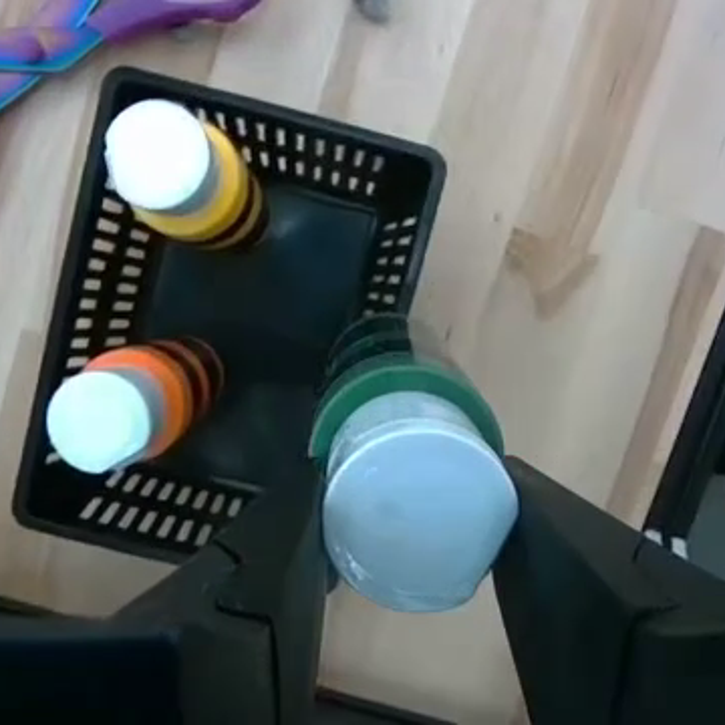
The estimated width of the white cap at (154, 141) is 0.026 metres.
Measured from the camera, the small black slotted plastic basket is 0.261 metres away.
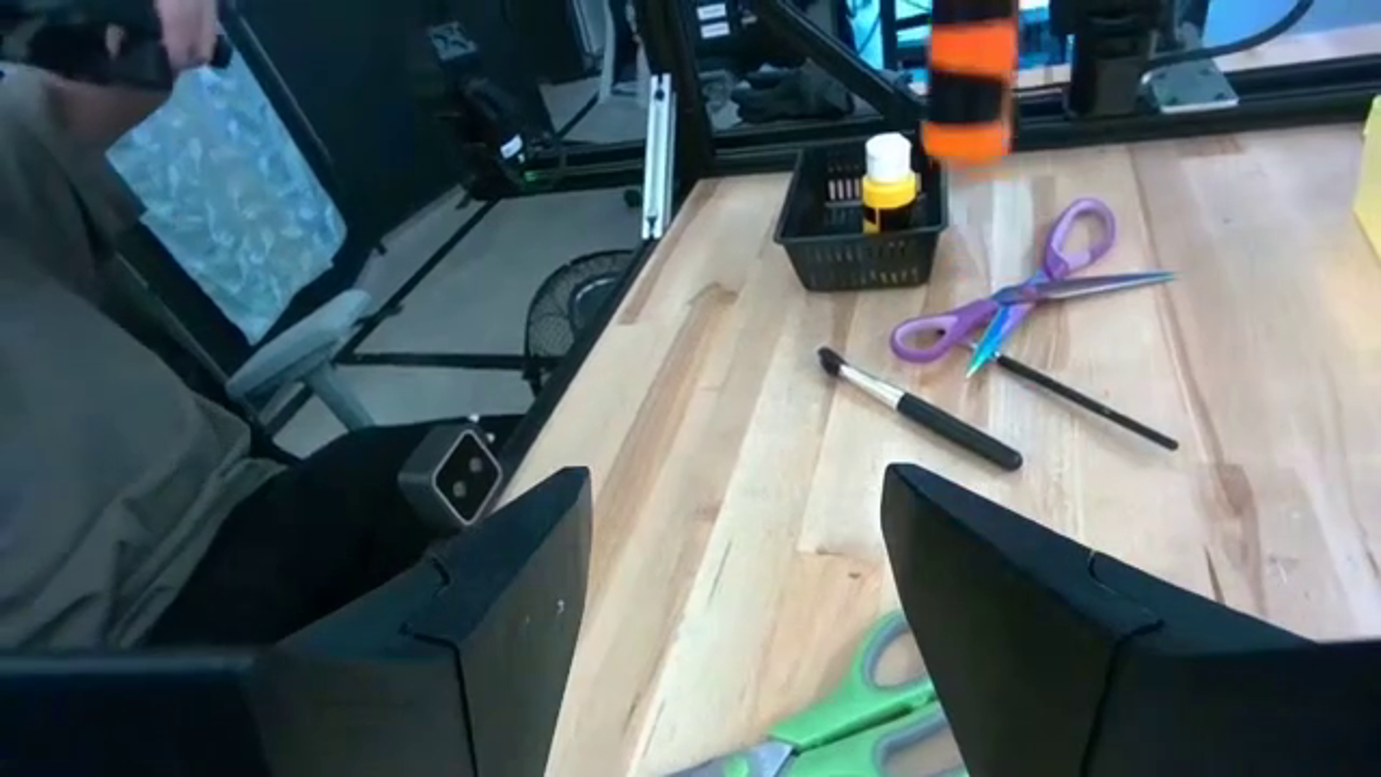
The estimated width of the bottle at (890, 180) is 0.034 metres.
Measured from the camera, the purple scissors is 0.433 metres away.
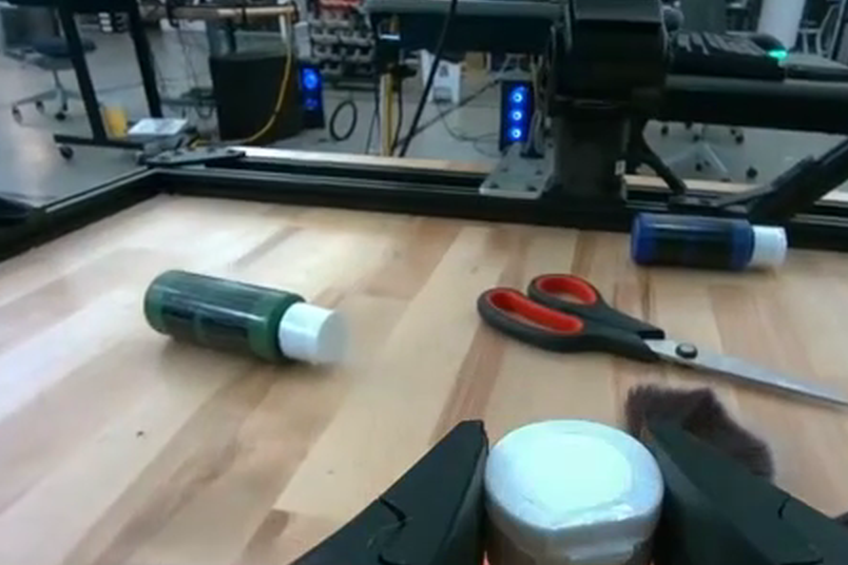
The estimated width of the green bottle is 0.032 metres.
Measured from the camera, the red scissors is 0.327 metres away.
